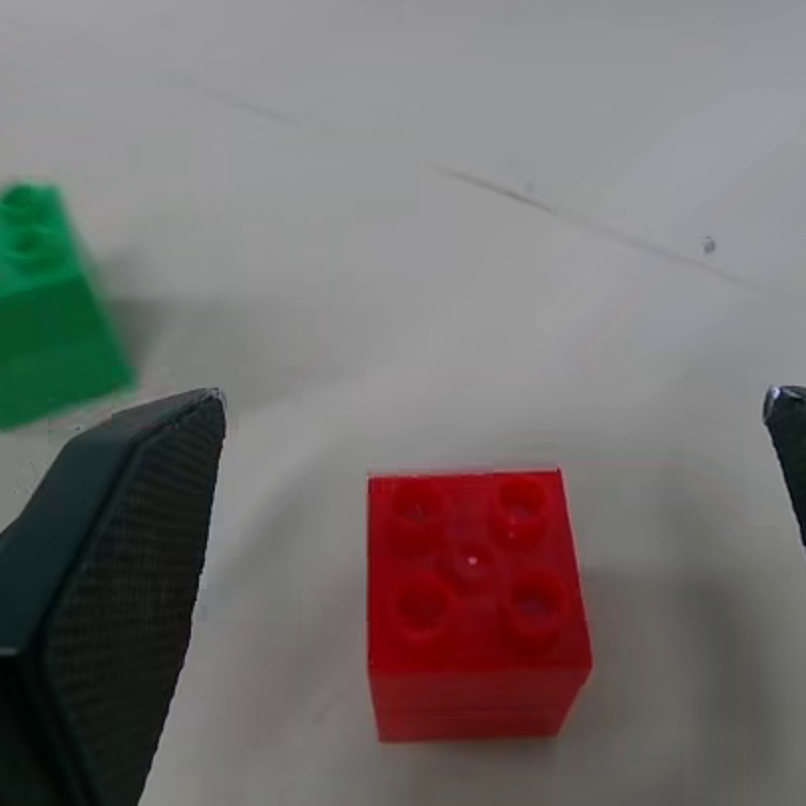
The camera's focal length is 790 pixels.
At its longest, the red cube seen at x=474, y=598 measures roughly 1.7 inches.
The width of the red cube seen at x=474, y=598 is 1.2 inches.
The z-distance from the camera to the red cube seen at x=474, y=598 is 4.4 inches.
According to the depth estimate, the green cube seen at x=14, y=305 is 6.0 inches from the camera.
